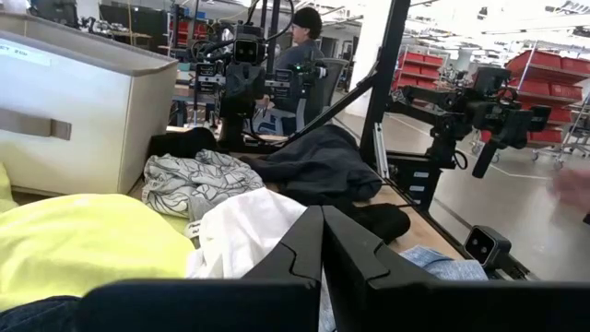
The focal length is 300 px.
| the black garment at (46,314) along-axis distance ahead of gripper | 5.7 centimeters. |
| left/right shift for the black garment at (46,314) | Left by 18.0 centimeters. |
| fingertip move to the white garment at (246,224) (L/R, U/D, F/B) | Left by 6.9 centimeters; down by 12.2 centimeters; forward by 20.5 centimeters. |
| distance from camera to the grey garment at (189,183) | 46.1 centimeters. |
| the grey garment at (189,183) L/R of the jaws | Left. |
